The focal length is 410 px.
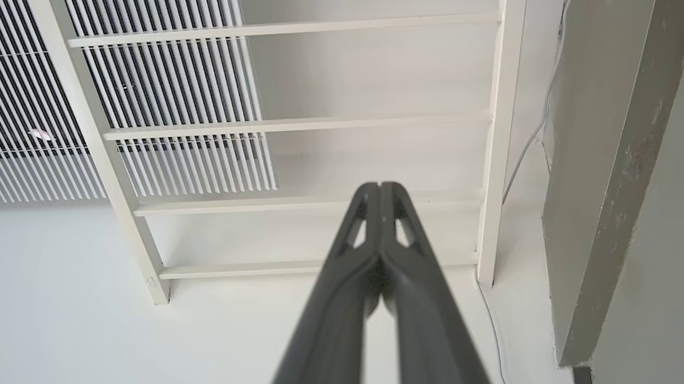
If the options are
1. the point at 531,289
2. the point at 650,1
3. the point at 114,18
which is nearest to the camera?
the point at 650,1

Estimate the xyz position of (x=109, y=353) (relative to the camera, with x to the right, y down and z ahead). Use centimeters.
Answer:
(-60.1, 41.9, 111.9)

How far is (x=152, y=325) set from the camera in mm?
1127

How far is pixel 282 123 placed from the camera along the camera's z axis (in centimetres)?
84.1

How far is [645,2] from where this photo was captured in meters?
0.56

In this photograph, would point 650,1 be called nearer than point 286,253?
Yes

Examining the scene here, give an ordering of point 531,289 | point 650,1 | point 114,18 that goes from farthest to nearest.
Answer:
1. point 531,289
2. point 114,18
3. point 650,1

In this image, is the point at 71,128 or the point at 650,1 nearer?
the point at 650,1

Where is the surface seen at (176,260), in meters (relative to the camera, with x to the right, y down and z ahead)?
(-0.434, 0.179, 1.123)

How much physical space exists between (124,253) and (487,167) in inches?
39.40

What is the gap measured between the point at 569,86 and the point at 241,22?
0.69 meters

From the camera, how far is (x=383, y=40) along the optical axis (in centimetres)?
97.1

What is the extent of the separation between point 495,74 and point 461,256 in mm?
469

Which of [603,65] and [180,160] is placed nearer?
[603,65]

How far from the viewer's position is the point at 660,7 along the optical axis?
54.1 cm

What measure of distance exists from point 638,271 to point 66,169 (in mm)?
1437

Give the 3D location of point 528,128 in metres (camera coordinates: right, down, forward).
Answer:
(0.488, -0.164, 1.028)

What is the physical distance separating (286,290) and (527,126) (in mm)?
764

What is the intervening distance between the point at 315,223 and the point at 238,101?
403 millimetres

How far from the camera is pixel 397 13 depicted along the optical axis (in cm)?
93.8

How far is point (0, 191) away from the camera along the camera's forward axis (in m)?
1.25

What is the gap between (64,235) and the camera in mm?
1223

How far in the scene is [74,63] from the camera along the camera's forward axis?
79.5 centimetres
